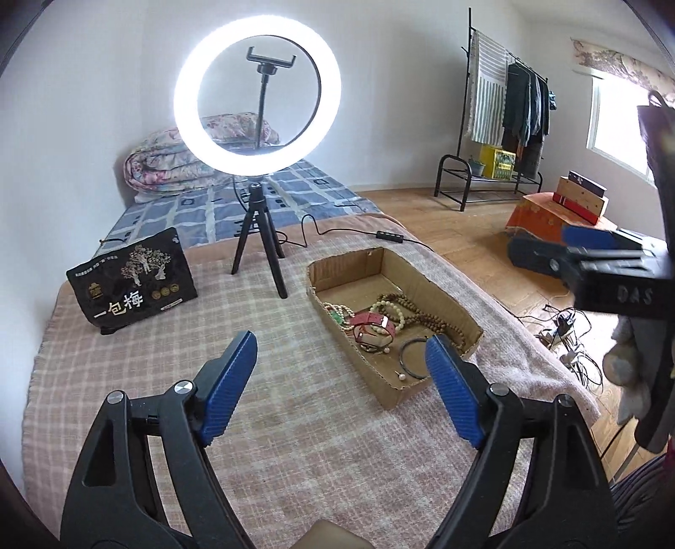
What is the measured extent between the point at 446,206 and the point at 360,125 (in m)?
0.888

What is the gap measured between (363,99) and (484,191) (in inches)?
59.80

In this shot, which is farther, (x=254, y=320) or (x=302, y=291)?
(x=302, y=291)

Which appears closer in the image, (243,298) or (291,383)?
(291,383)

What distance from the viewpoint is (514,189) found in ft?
8.246

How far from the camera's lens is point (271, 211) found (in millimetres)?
821

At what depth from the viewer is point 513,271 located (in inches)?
44.91

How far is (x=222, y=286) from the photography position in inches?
18.52

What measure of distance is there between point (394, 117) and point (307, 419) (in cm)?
203.4

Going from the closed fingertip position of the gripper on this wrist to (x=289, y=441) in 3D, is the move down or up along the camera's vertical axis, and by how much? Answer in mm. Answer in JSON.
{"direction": "down", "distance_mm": 168}

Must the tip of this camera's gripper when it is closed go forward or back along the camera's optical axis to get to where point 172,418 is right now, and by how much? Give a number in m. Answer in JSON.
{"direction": "back", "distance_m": 0.075}

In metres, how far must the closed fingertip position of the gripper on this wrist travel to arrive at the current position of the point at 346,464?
0.208

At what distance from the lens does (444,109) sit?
1830 millimetres

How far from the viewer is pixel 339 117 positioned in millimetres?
1606

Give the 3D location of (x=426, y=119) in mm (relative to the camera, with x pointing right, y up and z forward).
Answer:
(734, 1222, 1833)

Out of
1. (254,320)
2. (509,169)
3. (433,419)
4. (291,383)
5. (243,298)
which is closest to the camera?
(433,419)

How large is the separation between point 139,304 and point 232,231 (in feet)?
1.253

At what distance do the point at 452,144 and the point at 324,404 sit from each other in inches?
96.46

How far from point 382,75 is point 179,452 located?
2.083 m

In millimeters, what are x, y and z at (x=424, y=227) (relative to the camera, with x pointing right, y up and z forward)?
(513, 228, 1487)

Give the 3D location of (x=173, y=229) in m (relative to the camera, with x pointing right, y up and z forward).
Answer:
(-0.271, 0.059, 0.364)

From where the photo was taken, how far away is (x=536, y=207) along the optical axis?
1.249m

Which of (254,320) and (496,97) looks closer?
(254,320)

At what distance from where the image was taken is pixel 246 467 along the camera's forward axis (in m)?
0.211

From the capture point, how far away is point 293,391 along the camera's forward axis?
0.303m

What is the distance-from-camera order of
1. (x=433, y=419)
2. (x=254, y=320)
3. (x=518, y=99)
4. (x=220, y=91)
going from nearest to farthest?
(x=433, y=419), (x=254, y=320), (x=220, y=91), (x=518, y=99)

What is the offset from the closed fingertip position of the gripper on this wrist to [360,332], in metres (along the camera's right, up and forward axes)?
(0.033, -0.063, 0.243)
